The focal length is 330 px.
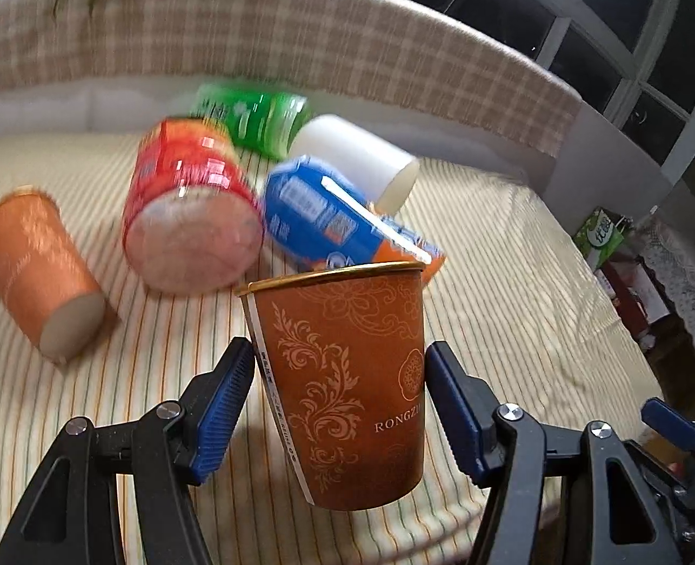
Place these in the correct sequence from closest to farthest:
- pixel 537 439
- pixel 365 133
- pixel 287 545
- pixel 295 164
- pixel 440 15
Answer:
1. pixel 537 439
2. pixel 287 545
3. pixel 295 164
4. pixel 365 133
5. pixel 440 15

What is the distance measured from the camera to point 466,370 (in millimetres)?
222

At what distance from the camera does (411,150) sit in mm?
429

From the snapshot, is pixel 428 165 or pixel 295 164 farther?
pixel 428 165

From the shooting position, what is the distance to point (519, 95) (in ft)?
1.242

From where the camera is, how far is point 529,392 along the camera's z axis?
22.2 cm

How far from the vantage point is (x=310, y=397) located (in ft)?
0.310

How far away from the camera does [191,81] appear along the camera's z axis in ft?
0.944

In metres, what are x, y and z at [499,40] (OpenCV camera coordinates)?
(0.629, -0.959, 0.975)

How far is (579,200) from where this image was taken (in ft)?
2.006

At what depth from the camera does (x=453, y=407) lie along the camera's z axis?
0.287 feet

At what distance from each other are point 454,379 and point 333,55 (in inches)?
13.82

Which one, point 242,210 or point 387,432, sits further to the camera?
point 242,210

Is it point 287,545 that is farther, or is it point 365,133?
point 365,133

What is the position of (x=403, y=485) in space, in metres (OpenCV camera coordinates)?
(0.020, 0.073, 0.102)

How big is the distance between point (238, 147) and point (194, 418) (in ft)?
0.963

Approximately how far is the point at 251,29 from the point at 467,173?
1.076ft

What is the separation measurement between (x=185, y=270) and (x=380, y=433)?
0.139 metres

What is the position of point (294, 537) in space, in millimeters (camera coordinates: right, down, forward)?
(-24, 123, 124)

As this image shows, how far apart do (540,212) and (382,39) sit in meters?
0.324

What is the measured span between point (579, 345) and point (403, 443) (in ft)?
0.888

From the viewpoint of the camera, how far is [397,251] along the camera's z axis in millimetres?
183

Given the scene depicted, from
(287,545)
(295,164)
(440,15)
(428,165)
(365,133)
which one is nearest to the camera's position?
(287,545)
